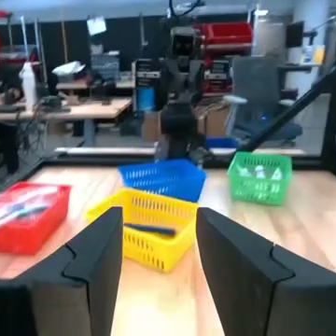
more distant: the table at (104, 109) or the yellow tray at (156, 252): the table
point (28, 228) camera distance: 15.7 in
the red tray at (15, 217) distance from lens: 16.6 in
